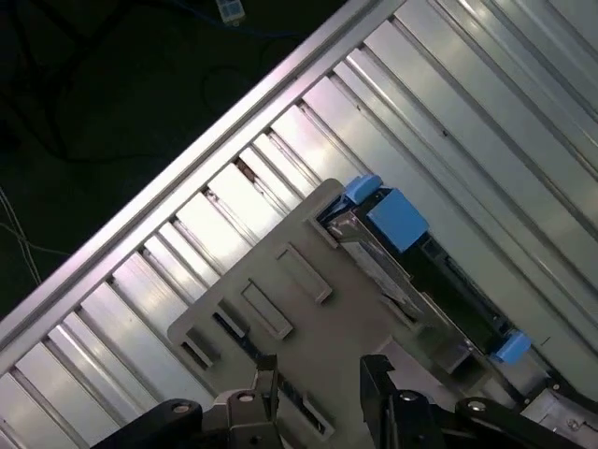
- the spot at x=206, y=21 observed depth: 1177 millimeters
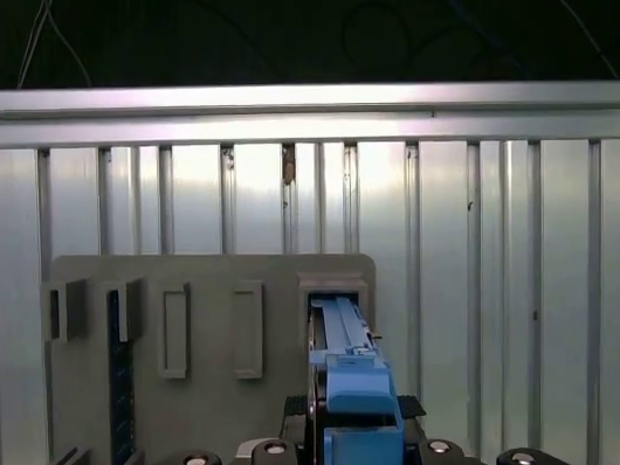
- the spot at x=380, y=282 observed depth: 303 millimeters
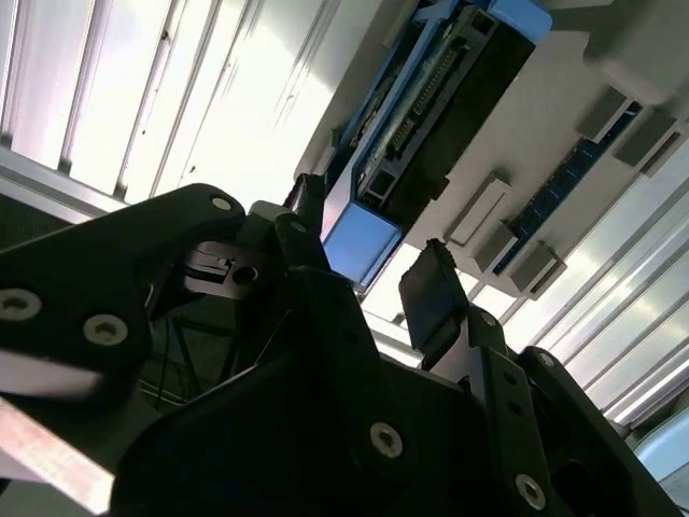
- the spot at x=395, y=308 observed depth: 360 millimeters
